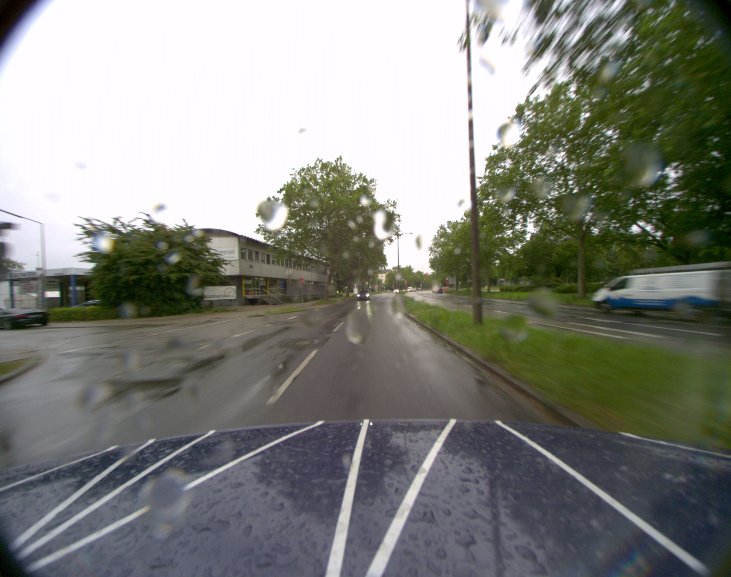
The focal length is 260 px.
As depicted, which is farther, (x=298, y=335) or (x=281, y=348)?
(x=298, y=335)

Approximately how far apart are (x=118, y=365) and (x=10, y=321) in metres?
21.5

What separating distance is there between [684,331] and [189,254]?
2816 cm

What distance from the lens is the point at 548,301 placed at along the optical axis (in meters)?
22.9

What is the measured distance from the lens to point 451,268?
201 ft

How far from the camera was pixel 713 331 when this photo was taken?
322 inches

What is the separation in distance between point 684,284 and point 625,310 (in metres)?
2.63

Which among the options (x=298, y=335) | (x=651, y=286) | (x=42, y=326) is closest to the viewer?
(x=298, y=335)

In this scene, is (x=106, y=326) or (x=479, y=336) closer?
(x=479, y=336)

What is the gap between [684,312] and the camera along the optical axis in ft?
32.3

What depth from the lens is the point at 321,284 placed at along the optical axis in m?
62.1

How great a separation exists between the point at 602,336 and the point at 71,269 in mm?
44640

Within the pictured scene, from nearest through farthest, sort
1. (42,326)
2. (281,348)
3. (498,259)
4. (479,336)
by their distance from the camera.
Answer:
(281,348) < (479,336) < (42,326) < (498,259)

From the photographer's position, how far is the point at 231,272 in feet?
103

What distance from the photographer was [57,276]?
29.0 metres

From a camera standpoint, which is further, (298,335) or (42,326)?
(42,326)

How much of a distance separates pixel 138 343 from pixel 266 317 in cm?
918

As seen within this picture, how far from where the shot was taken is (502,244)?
3838cm

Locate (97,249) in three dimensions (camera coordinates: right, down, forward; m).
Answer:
(-21.17, -3.27, 20.15)

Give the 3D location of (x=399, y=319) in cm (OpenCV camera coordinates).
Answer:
(176, 154, 1402)

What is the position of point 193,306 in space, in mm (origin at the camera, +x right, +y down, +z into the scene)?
(-14973, 1297, 22225)

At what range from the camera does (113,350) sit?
26.6 feet

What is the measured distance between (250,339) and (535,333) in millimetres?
9115
